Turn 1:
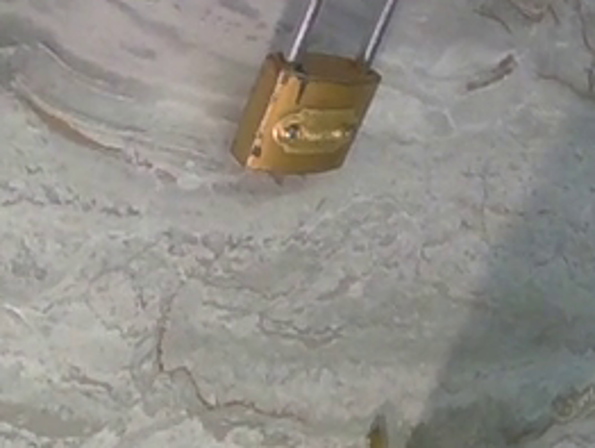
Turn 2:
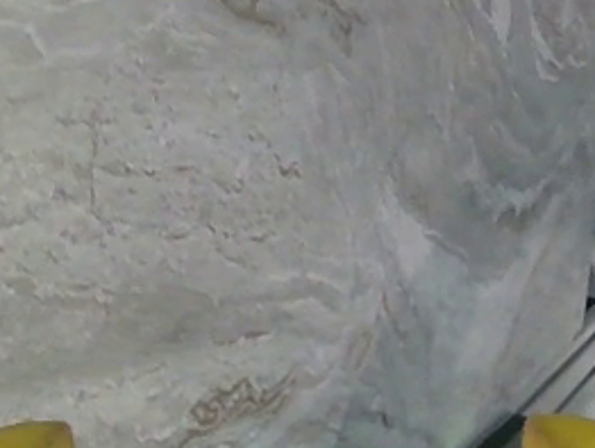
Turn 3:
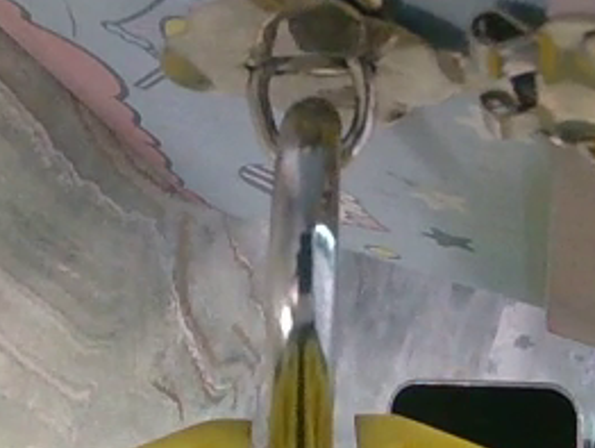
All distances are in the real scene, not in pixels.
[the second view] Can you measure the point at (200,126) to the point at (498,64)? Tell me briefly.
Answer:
Close to 21 cm.
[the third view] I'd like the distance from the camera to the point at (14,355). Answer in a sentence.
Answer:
It's 13 cm away.
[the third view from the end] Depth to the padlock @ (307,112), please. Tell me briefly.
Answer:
20 cm or so.
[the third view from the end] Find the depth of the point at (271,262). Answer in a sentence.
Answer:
It's roughly 22 cm from the lens.
